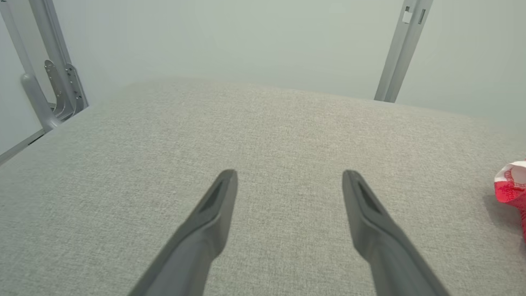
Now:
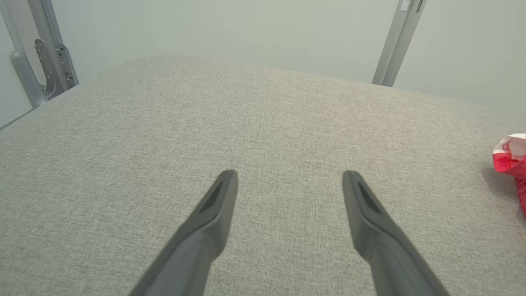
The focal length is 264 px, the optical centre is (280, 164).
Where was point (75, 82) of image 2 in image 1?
[84, 102]
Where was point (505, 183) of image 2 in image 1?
[508, 212]
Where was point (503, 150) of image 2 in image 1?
[505, 178]
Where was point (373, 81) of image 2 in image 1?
[375, 97]
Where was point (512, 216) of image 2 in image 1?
[515, 250]
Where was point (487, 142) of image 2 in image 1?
[490, 164]
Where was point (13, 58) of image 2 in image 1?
[23, 80]
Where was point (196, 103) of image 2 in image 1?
[192, 132]
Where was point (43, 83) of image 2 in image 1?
[53, 102]
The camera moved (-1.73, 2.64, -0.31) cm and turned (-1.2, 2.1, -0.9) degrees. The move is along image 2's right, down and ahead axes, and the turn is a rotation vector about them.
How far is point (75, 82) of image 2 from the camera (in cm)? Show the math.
Match in image 1: (84, 102)
Lens distortion: too large to triangulate
Depth ≈ 86.7 cm
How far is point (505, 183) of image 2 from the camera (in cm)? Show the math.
Match in image 1: (508, 212)
Lens distortion: too large to triangulate
Depth ≈ 27.4 cm
